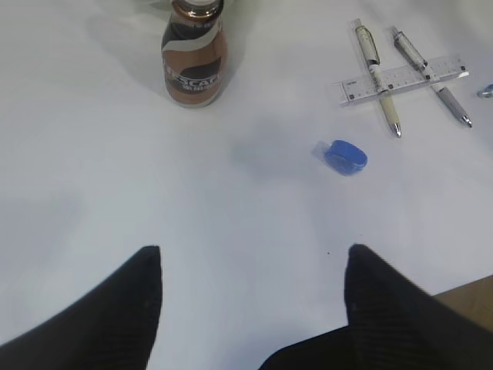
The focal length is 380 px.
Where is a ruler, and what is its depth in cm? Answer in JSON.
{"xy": [404, 79], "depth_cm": 44.1}
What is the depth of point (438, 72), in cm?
45.0
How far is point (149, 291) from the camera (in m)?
0.105
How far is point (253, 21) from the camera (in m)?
0.436
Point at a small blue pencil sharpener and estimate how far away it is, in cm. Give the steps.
Position in the image: (347, 158)
Opposite edges: (331, 146), (360, 169)
Apparent span = sqrt((360 - 331)^2 + (169 - 146)^2) = 37 px
Real span: about 3.7 cm
Depth = focal length * real span / apparent span = 380 * 3.7 / 37 = 38.0 cm
